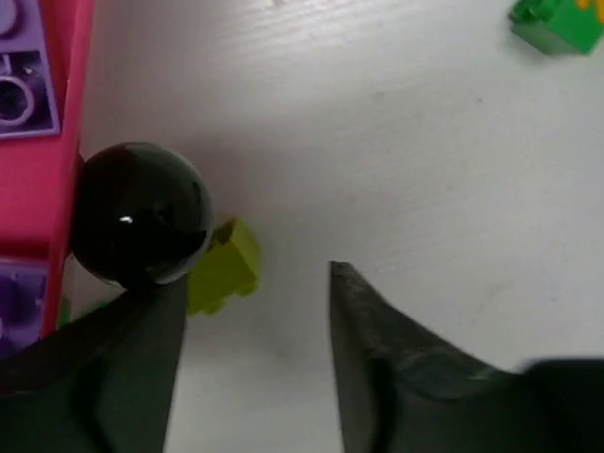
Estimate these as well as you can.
Is the round black knob lost if only the left half of the frame is kept?
no
If the image were cropped to keep only x < width / 2, would the round black knob be cut out?
no
